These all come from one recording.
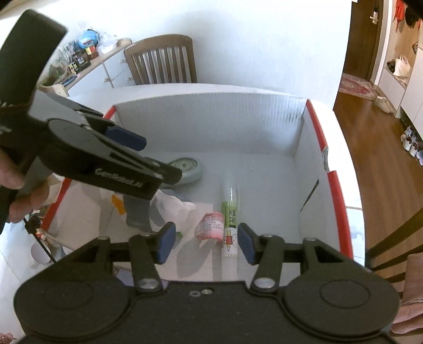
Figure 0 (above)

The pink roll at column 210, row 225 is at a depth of 0.195 metres.
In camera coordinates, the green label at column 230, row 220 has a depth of 0.224 metres.
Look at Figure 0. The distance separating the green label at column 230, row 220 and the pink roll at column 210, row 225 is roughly 0.037 metres.
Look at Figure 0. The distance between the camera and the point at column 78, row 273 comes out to 0.053 metres.
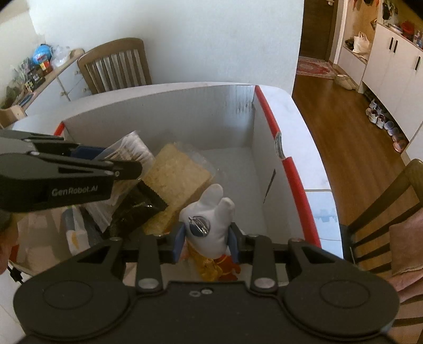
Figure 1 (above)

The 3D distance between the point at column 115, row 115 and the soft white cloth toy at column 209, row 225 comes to 0.193 metres.
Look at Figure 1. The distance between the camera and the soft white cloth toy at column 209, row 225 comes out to 0.129 metres.
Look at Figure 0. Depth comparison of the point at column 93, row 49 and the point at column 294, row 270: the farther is the point at column 93, row 49.
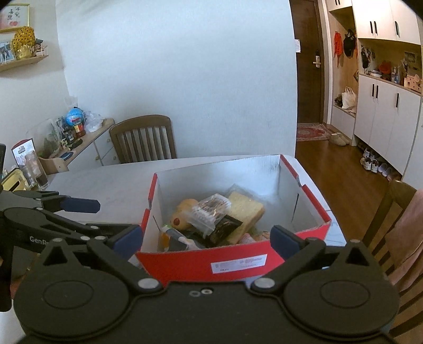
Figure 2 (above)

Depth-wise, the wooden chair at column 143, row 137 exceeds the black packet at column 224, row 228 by 0.938 metres.
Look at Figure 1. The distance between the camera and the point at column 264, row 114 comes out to 0.187 metres.
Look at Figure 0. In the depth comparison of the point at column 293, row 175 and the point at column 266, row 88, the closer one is the point at column 293, row 175.
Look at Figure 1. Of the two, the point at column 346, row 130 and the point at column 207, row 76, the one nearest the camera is the point at column 207, row 76.
